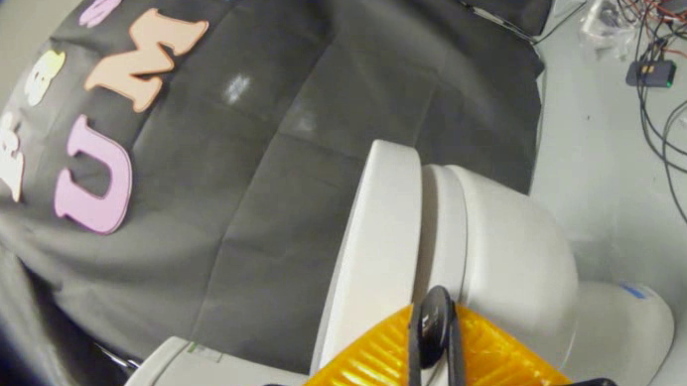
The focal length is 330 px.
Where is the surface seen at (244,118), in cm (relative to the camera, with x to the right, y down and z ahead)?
(-26.4, -21.2, 79.8)

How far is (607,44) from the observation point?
50.1cm

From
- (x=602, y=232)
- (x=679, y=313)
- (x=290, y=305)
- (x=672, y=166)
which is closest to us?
(x=679, y=313)

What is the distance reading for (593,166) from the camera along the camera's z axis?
0.54m

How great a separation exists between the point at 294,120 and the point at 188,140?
292mm

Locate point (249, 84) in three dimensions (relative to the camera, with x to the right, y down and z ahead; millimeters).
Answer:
(-268, -320, 809)

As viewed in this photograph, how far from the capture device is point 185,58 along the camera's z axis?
79.0cm

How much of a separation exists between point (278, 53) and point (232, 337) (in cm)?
84.8

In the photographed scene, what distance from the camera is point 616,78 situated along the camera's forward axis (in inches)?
19.30

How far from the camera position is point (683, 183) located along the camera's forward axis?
0.28 metres

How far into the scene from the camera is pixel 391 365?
0.10m

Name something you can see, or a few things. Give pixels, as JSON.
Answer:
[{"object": "bowl", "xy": [508, 259]}, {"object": "seat", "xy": [441, 210]}]

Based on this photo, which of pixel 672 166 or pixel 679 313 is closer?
pixel 679 313

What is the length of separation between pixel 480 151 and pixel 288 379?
2.547 ft

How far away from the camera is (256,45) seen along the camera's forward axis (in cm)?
82.1

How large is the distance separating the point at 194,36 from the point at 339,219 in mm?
755

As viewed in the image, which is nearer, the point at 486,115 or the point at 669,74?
the point at 669,74

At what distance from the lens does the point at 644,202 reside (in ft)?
1.20
